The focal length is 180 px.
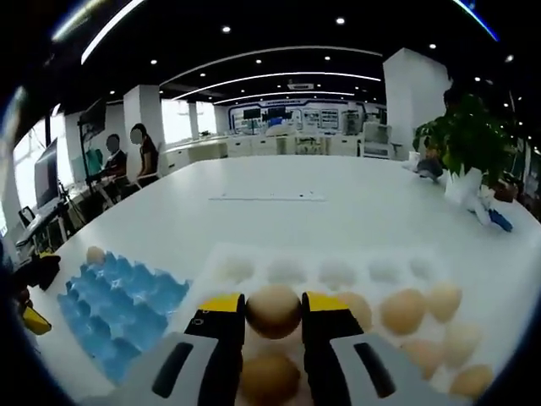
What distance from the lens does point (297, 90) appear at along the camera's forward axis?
5500 millimetres

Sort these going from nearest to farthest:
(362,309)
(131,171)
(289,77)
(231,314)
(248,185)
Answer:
(231,314) < (362,309) < (248,185) < (131,171) < (289,77)

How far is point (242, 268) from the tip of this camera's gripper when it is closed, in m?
0.072

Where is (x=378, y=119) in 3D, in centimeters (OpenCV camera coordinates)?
(408.9, -352.8, 543.3)

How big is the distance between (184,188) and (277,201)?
1.201 ft

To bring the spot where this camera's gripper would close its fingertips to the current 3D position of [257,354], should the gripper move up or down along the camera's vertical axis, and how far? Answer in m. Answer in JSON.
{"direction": "down", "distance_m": 0.052}

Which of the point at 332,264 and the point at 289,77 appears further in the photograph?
the point at 289,77

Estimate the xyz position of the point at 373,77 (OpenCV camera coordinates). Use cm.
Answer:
(299.7, -398.7, 361.0)

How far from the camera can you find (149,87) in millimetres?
2813

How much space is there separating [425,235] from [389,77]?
4050 mm

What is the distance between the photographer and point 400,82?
6.551ft

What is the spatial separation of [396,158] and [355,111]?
4455mm

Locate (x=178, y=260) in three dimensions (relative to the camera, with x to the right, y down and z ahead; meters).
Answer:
(-0.145, 0.078, 0.239)

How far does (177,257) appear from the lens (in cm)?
24.6

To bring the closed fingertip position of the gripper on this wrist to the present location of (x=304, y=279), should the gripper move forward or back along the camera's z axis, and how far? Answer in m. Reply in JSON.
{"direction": "forward", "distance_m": 0.037}

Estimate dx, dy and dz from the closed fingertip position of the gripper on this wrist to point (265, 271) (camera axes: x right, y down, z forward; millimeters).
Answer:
(-19, 9, 50)

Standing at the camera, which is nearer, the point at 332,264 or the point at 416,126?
the point at 332,264

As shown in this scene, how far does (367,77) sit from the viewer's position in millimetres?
3731

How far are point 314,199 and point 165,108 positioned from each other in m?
6.289

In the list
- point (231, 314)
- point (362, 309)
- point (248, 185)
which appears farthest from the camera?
point (248, 185)

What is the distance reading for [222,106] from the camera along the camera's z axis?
5.881m

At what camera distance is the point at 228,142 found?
2700 mm

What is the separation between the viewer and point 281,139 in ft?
8.842

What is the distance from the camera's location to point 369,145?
2.287 meters

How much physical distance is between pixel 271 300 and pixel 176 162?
3599 millimetres

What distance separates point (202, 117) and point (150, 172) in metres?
4.923

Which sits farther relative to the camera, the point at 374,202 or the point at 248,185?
the point at 248,185
